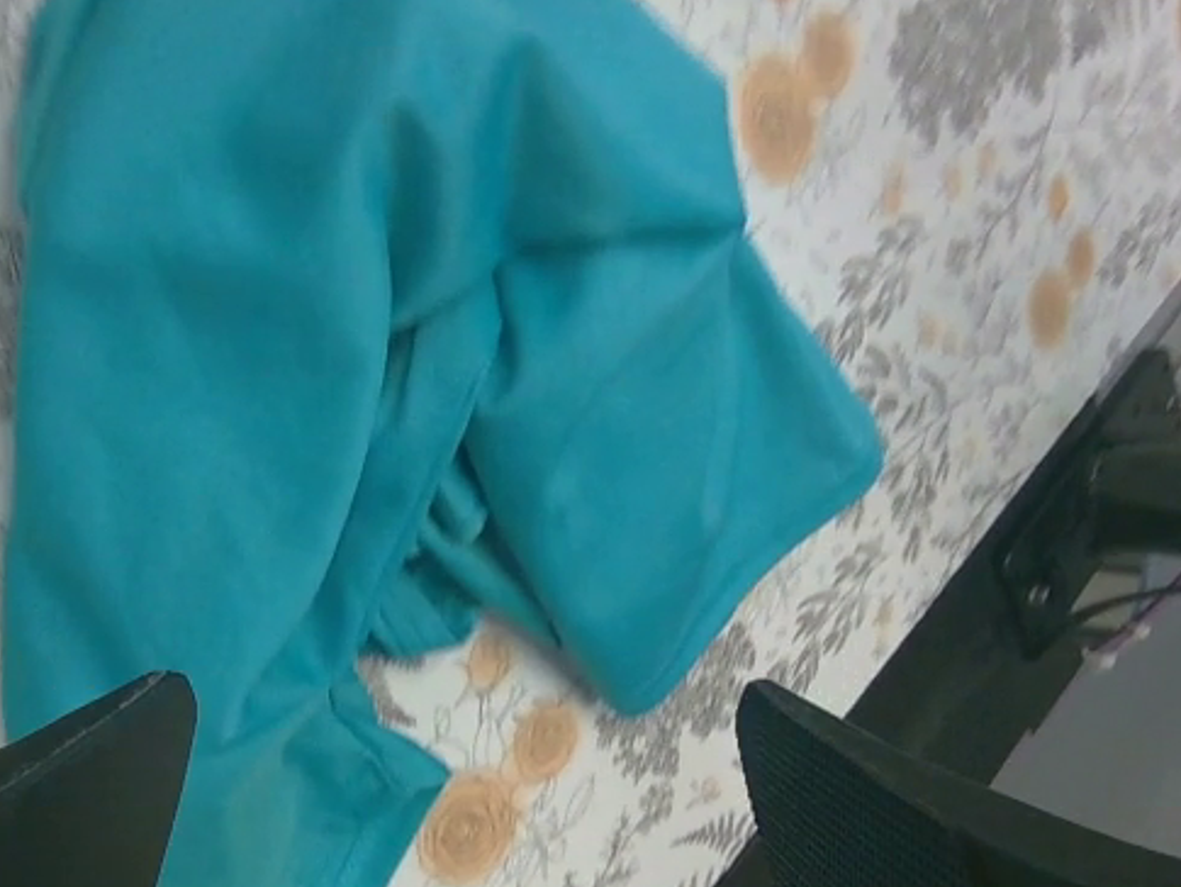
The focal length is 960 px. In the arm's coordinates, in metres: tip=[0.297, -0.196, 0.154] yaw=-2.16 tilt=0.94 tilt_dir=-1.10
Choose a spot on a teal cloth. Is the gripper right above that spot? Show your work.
Teal cloth: at (412, 339)
Going straight down, the gripper lands at: (238, 624)
Gap right in the picture: about 0.040 m
Gap up in the picture: about 0.069 m
Picture right, in the arm's axes = (cos(yaw), sin(yaw)) = (cos(-2.16), sin(-2.16)) = (-0.556, -0.831)
Picture up, in the arm's axes = (-sin(yaw), cos(yaw)) = (0.831, -0.556)
Move = gap right * picture right + gap up * picture up = 0.040 * (-0.556, -0.831) + 0.069 * (0.831, -0.556) = (0.035, -0.072) m
New position = tip + move = (0.297, -0.196) + (0.035, -0.072) = (0.332, -0.268) m
Distance to move = sqrt(0.035^2 + (-0.072)^2) = 0.080 m
Lined up (within 0.02 m)? 0.080 >= 0.02, so no
